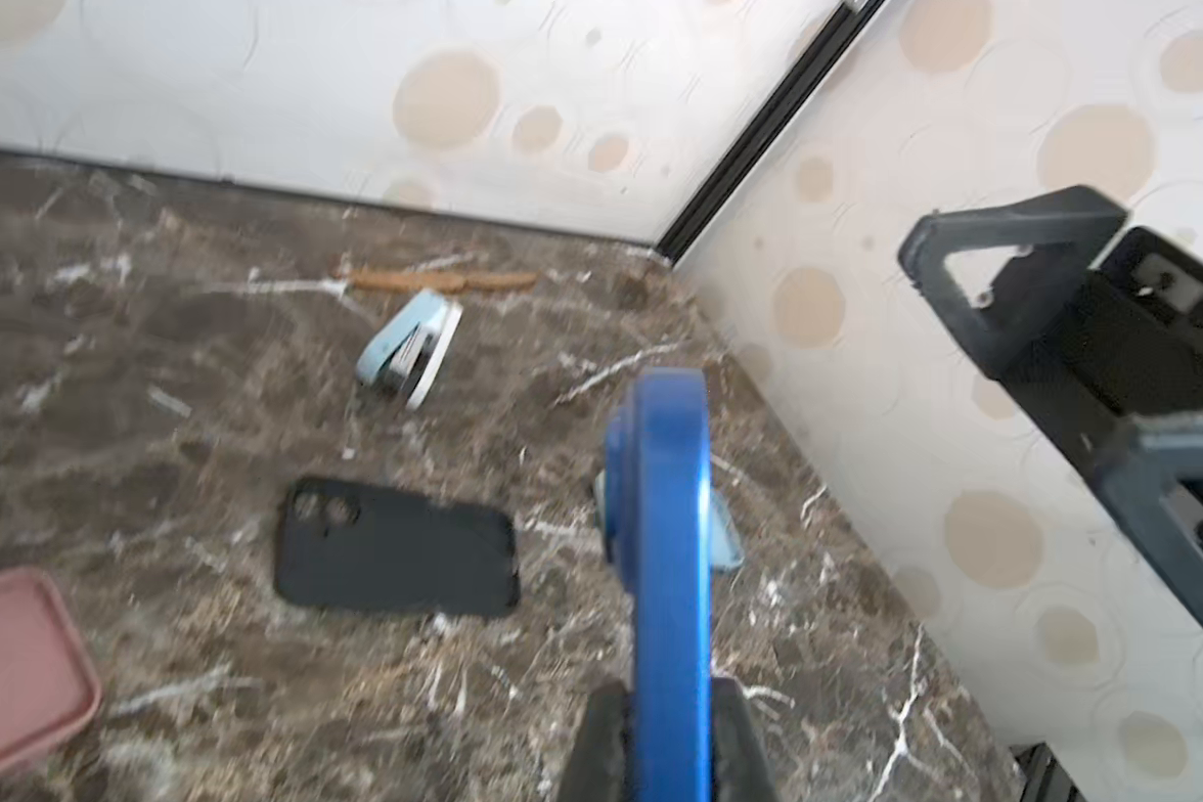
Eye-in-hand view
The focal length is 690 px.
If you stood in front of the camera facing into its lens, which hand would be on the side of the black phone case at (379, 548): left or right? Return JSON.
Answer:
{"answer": "right"}
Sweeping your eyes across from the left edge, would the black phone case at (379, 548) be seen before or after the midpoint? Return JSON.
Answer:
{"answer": "before"}
